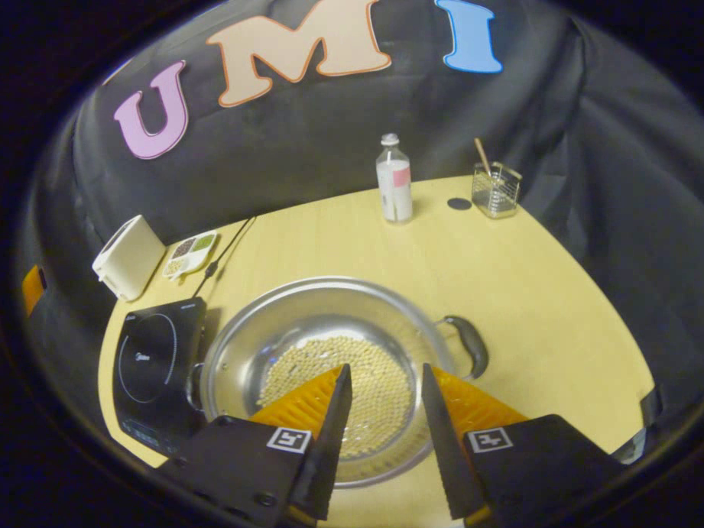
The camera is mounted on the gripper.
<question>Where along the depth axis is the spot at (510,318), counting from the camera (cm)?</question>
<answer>27.0 cm</answer>
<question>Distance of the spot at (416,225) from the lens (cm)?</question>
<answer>45.3 cm</answer>
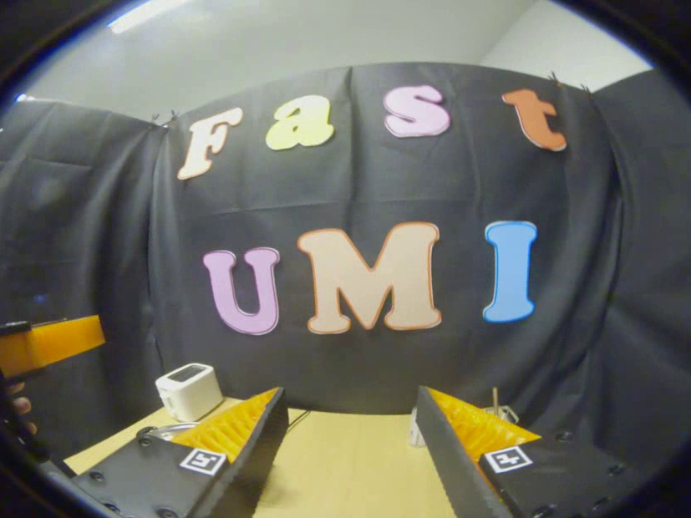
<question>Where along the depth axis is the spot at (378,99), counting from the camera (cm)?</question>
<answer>68.5 cm</answer>
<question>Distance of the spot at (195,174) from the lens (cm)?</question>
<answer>79.1 cm</answer>
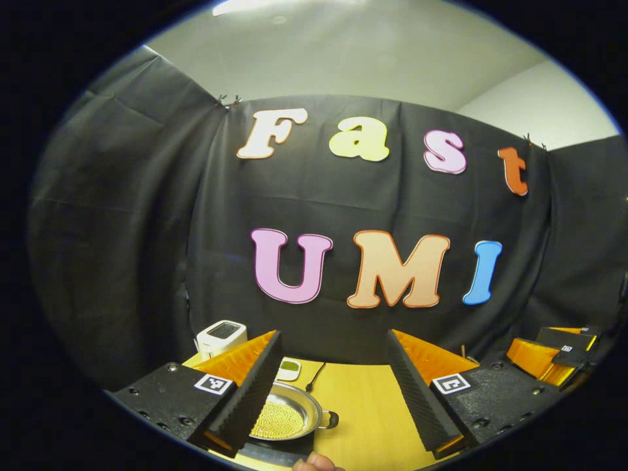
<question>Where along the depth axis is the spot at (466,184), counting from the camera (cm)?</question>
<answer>58.8 cm</answer>
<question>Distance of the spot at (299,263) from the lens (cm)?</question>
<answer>71.1 cm</answer>
